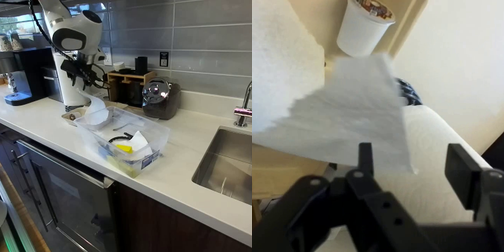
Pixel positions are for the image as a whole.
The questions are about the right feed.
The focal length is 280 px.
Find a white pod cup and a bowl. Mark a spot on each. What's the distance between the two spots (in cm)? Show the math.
White pod cup: at (362, 33), depth ≈ 26.1 cm
Bowl: at (410, 16), depth ≈ 27.0 cm
Gap across the image ≈ 5.1 cm
Depth gap = 27.0 − 26.1 = 0.9 cm
Total distance = √(gap across the image² + depth gap²) = √(5.1² + 0.9²) = 5.2 cm
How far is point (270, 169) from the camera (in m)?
0.372
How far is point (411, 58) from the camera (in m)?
0.370
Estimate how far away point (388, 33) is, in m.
0.280
